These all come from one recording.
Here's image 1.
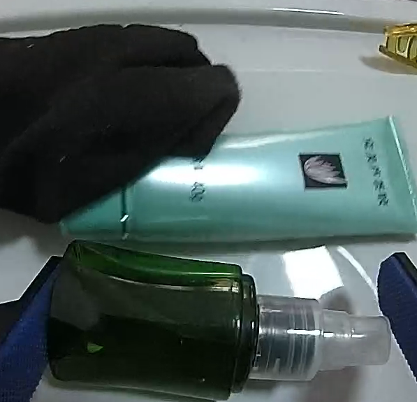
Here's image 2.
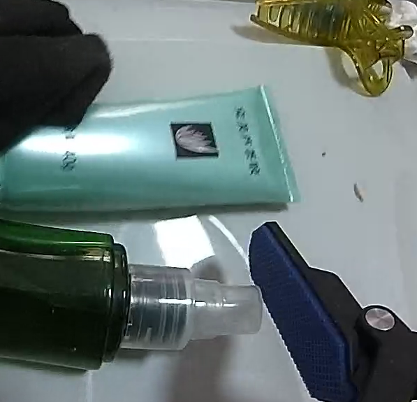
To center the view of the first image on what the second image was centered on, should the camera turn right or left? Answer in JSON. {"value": "right"}
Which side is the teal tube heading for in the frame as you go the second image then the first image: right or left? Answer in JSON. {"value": "right"}
